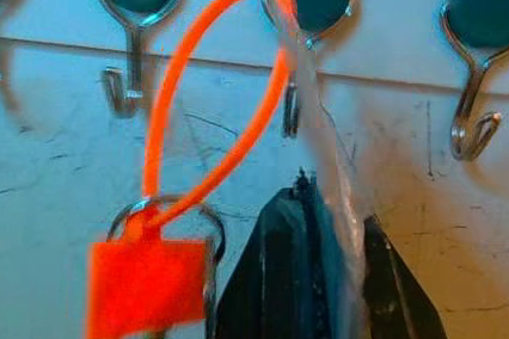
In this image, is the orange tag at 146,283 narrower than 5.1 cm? Yes.
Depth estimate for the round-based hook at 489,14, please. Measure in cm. 11.9 cm.
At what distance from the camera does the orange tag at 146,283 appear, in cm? 9.5 cm.
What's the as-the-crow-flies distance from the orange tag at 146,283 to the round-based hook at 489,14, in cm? 10.2 cm.
